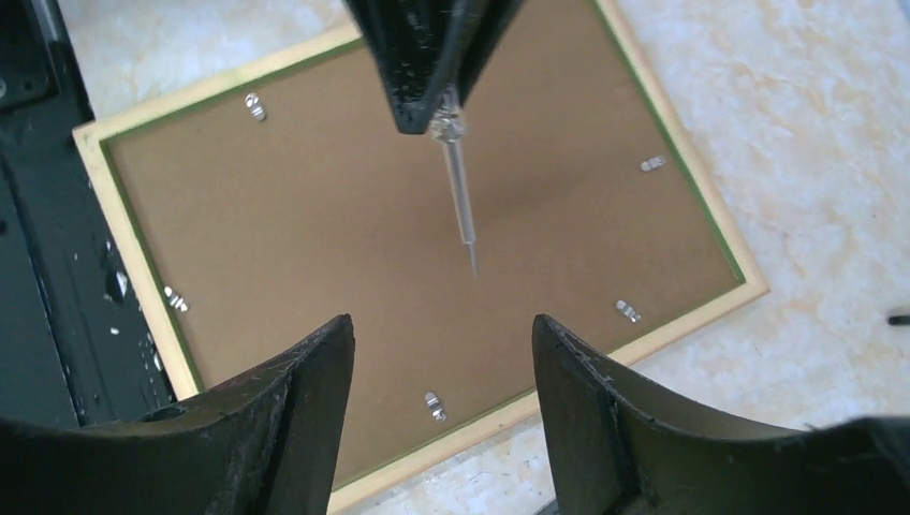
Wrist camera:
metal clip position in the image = <434, 405>
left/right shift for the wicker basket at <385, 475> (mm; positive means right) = wicker basket not visible
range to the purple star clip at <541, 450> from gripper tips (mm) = not visible
